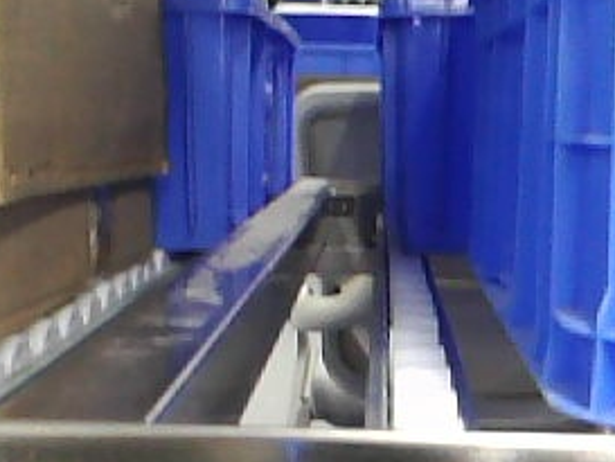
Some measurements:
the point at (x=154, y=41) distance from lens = 697 mm
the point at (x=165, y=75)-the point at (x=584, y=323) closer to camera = the point at (x=584, y=323)
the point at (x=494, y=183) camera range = 577 mm
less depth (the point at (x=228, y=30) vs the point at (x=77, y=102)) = the point at (x=77, y=102)
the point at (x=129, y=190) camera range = 678 mm
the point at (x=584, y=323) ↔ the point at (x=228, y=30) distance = 473 mm
